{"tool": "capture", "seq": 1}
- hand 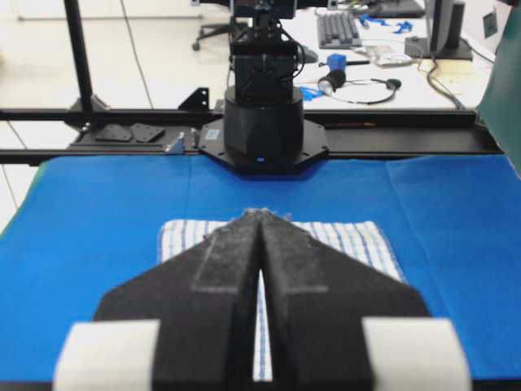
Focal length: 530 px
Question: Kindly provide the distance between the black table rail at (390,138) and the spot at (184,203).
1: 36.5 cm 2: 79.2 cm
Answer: 1

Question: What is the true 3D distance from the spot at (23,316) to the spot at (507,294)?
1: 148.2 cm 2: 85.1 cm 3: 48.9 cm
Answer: 3

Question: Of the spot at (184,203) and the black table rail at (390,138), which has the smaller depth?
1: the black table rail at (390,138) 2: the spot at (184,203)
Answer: 2

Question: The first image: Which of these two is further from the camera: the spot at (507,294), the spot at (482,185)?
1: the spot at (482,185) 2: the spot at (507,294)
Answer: 1

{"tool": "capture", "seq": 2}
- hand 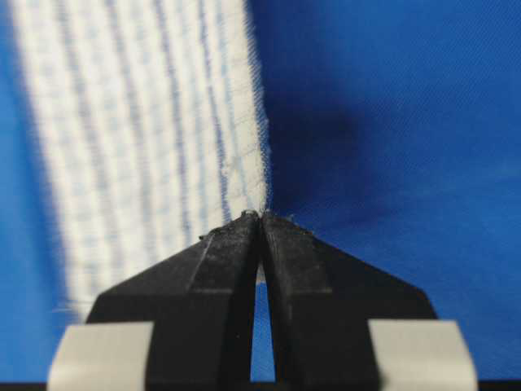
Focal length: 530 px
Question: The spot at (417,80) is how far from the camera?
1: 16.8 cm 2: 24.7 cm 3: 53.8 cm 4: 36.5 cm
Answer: 2

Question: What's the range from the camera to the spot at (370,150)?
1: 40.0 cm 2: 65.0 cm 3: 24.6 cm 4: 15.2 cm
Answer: 3

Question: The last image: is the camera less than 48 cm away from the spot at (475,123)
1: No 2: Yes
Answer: 2

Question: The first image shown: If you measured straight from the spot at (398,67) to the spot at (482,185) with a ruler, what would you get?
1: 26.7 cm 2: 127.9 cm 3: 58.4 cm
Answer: 3

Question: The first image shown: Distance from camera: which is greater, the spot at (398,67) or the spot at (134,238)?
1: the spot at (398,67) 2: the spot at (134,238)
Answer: 1

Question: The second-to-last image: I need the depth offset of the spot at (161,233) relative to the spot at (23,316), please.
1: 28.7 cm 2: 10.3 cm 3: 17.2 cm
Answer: 2

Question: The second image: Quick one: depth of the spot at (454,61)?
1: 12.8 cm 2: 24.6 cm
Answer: 2

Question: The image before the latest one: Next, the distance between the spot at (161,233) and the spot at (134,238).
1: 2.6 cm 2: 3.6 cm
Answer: 2

